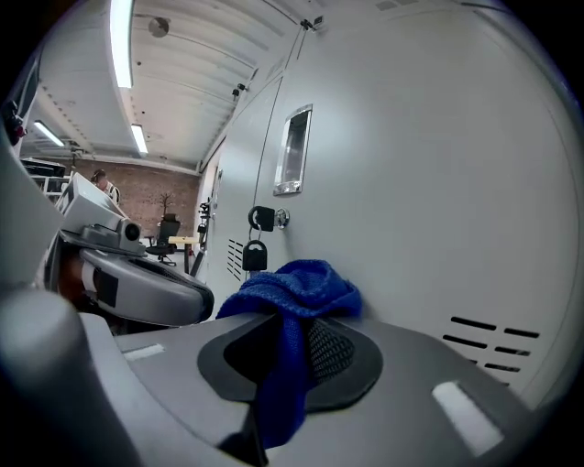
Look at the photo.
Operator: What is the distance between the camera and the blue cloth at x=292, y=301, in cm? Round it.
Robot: 9
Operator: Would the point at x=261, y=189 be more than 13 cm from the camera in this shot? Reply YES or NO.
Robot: YES
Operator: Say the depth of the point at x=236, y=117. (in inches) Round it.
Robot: 13
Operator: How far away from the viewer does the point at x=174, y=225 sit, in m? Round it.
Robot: 2.44
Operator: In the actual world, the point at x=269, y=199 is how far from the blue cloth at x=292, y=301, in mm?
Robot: 115
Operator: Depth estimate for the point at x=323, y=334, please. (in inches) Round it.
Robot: 3
